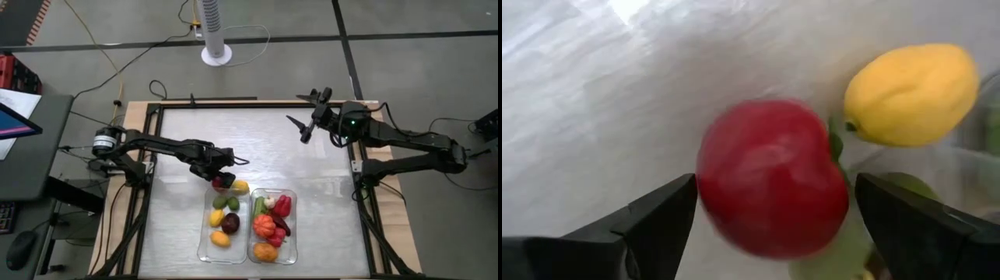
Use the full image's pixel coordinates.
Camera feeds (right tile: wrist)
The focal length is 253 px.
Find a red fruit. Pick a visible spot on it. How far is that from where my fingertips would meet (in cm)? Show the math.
Where the fingertips would meet: at (777, 186), depth ≈ 11.0 cm
Red fruit: at (770, 178), depth ≈ 8.6 cm
Ahead = object depth − fingertip depth = 8.6 − 11.0 = -2.4 cm
Right of the fingertips ≈ -0.4 cm
Down from the fingertips ≈ -0.7 cm
Total distance = √(ahead² + right² + down²) = √((-2.4)² + (-0.4)² + (-0.7)²) = 2.5 cm
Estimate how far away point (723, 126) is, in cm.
10.3
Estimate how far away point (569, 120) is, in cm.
12.1
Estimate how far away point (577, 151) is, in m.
0.127
